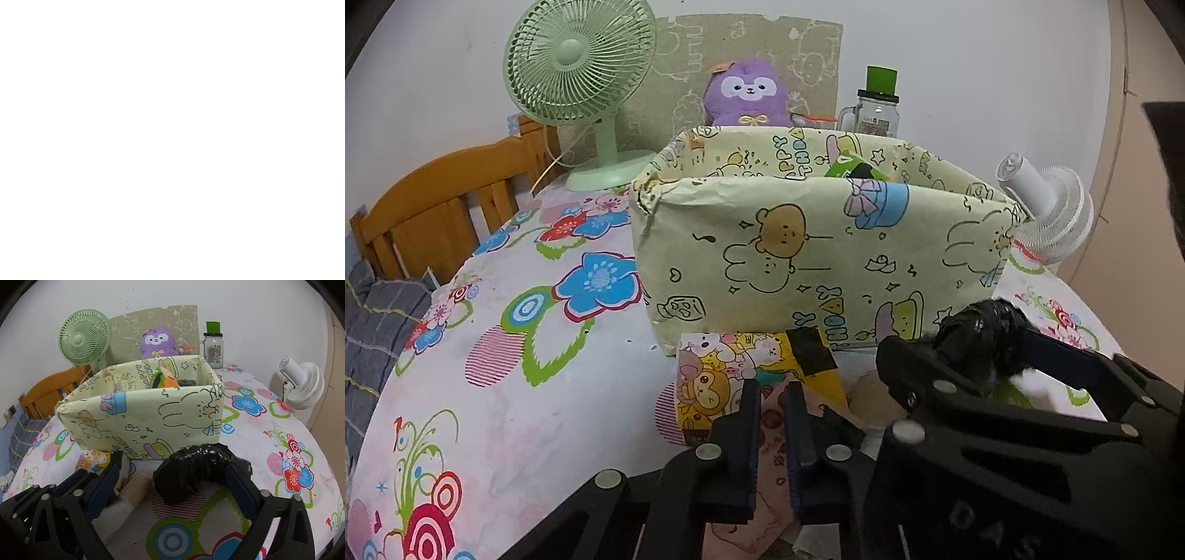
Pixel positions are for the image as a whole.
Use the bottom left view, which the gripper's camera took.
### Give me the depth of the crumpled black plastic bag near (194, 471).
about 11.2 centimetres

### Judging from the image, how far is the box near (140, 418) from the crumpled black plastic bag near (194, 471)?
about 6.8 centimetres

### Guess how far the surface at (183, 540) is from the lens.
about 9.1 centimetres

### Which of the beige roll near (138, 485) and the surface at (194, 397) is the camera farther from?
the beige roll near (138, 485)

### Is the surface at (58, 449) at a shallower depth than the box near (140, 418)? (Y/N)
N

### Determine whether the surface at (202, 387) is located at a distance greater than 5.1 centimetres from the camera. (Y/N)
Y

